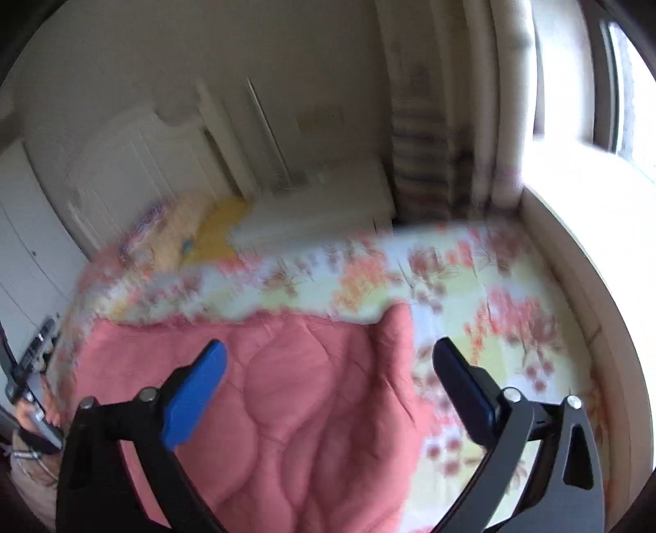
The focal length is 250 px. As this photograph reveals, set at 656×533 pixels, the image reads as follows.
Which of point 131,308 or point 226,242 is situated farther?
point 226,242

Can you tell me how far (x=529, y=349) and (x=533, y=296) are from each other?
73mm

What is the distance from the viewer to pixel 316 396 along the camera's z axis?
0.196 m

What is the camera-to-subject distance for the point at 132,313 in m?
0.441

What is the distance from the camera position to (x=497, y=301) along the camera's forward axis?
24.8 centimetres

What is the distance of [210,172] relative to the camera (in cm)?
98.8

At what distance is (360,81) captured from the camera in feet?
2.411

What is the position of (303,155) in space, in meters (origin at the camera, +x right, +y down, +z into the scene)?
(-0.107, -0.479, 0.967)

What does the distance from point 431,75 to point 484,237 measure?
0.456 metres

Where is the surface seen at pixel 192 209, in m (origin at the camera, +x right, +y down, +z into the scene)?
(-0.596, -0.271, 0.970)

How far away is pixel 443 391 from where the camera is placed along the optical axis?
0.675ft

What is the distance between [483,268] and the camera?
0.285m

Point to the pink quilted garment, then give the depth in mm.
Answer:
(295, 410), 189 mm

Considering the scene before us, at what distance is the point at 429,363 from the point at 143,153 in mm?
1371

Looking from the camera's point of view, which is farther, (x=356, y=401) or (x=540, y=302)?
(x=540, y=302)

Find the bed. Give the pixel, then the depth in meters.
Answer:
(512, 287), 0.253 meters

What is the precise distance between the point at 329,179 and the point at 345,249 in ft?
1.948

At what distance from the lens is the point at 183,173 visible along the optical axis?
983mm

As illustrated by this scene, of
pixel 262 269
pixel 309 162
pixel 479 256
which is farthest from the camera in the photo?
pixel 309 162
